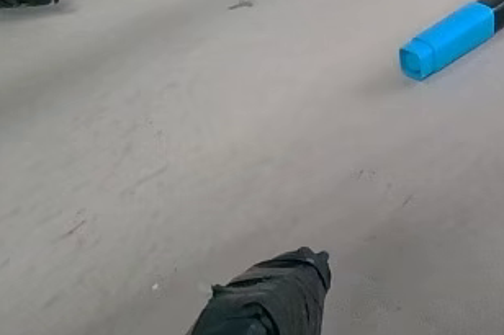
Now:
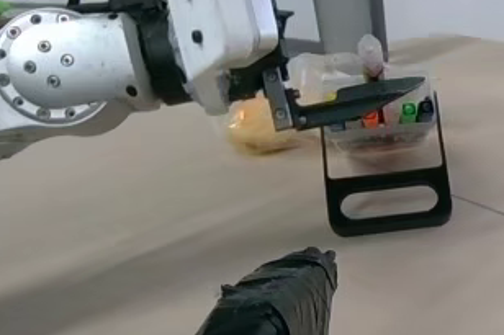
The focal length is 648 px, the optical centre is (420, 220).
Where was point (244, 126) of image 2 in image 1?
out of view
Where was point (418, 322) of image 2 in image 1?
out of view
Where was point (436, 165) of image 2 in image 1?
out of view
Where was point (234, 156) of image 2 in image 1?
out of view
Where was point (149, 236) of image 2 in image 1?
out of view
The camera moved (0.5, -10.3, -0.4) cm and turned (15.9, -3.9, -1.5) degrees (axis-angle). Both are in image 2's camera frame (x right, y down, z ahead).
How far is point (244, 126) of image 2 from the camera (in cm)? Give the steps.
Match in image 1: out of view, so can't triangulate
Estimated depth ≈ 51.5 cm
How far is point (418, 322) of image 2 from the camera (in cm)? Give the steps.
Match in image 1: out of view, so can't triangulate
Estimated depth ≈ 30.7 cm
